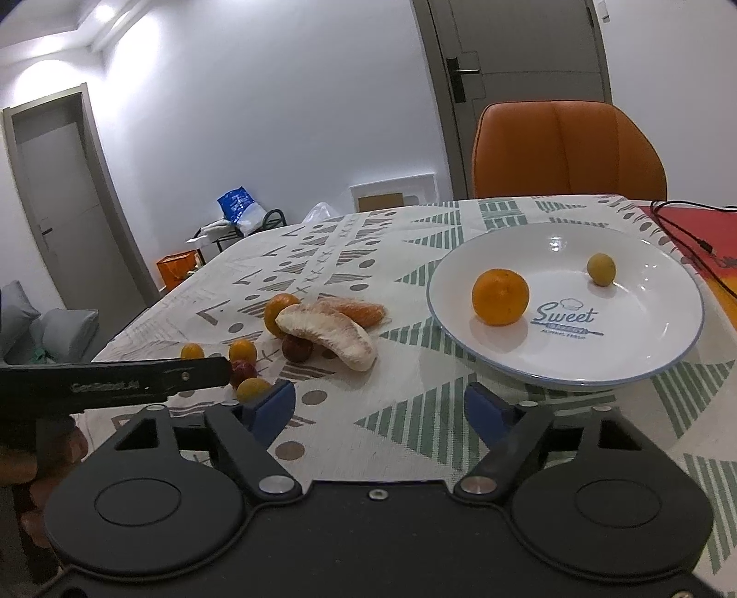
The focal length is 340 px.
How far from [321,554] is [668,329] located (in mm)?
242

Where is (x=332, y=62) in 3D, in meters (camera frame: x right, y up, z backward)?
(-0.237, 1.247, -1.444)

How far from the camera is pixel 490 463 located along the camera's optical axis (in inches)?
2.49

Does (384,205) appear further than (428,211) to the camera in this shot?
Yes

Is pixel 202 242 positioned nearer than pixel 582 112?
No

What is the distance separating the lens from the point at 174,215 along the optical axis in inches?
86.77

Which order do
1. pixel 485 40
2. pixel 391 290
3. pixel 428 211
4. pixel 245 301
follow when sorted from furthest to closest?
1. pixel 485 40
2. pixel 428 211
3. pixel 245 301
4. pixel 391 290

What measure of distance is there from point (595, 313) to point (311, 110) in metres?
1.823

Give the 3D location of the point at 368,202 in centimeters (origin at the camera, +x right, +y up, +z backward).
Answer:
(-5.6, 54.6, -179.1)

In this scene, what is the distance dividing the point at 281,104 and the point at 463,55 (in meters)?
1.008

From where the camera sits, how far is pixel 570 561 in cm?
3.3

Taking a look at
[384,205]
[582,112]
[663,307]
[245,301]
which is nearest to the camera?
[663,307]

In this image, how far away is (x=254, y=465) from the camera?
0.061m

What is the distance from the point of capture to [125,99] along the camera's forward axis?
1725mm

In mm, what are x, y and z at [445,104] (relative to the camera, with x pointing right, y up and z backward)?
(322, 972, -1445)

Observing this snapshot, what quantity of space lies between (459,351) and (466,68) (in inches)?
63.90

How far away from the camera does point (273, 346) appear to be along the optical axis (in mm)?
297

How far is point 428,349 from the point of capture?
24.3 centimetres

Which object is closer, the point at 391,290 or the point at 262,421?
the point at 262,421

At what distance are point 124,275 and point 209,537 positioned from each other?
3046 mm

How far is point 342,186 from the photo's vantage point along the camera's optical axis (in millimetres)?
1826

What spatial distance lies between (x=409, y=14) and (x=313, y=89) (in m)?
0.645

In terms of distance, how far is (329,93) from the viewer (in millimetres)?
1543
